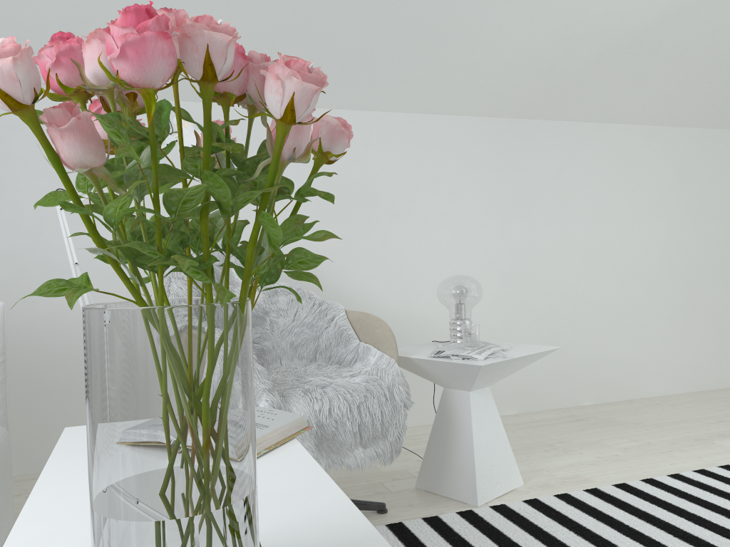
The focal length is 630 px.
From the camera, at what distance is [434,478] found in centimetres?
233

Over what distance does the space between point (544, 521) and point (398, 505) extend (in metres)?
0.49

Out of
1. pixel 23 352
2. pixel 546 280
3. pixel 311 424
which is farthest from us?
pixel 546 280

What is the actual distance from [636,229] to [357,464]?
2.58 metres

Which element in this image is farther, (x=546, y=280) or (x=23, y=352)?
(x=546, y=280)

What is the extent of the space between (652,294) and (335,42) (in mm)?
2394

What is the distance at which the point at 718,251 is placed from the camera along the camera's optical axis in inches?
155

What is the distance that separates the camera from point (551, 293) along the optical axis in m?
3.55

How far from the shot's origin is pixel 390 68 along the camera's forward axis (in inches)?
117

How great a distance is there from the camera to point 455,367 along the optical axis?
212 cm

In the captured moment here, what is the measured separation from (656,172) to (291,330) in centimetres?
258

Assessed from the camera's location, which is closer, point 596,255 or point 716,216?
point 596,255

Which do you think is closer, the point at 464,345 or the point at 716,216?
the point at 464,345

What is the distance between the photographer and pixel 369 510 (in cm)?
216

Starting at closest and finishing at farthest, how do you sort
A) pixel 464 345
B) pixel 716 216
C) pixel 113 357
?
pixel 113 357
pixel 464 345
pixel 716 216

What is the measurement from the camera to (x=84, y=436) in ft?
4.29

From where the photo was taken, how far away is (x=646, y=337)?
3.77 meters

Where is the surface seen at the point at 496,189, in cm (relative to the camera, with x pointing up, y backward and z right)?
(46, -343, 71)

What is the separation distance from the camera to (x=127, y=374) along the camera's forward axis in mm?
562

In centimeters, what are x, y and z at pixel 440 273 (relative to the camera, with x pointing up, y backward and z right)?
(0, -333, 40)

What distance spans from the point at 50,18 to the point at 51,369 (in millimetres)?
1430

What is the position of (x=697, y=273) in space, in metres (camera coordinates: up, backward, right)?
(0.00, -3.90, 2.05)

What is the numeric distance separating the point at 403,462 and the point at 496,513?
64cm
